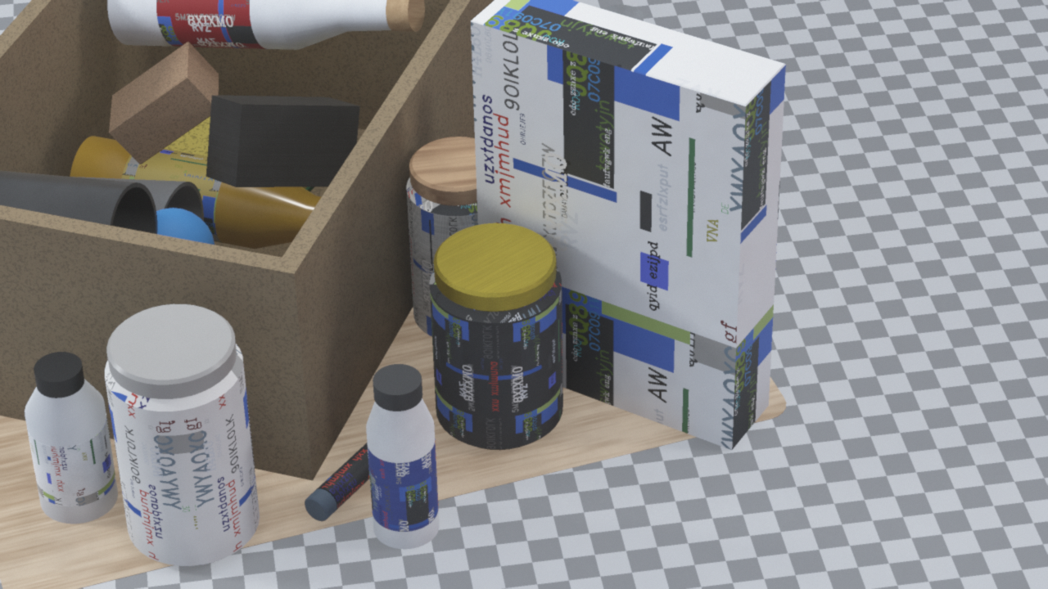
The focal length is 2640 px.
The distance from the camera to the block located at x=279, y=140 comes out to 6.0 ft.
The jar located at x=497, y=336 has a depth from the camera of 5.5 ft.
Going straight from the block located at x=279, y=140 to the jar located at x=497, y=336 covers 0.9 ft.
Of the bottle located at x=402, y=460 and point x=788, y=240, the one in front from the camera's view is the bottle located at x=402, y=460.
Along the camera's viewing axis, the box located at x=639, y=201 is 5.4 ft out.
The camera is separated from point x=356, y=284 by 5.7 ft.
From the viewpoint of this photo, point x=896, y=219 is 6.4 ft away.
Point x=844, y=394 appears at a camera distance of 5.8 ft.
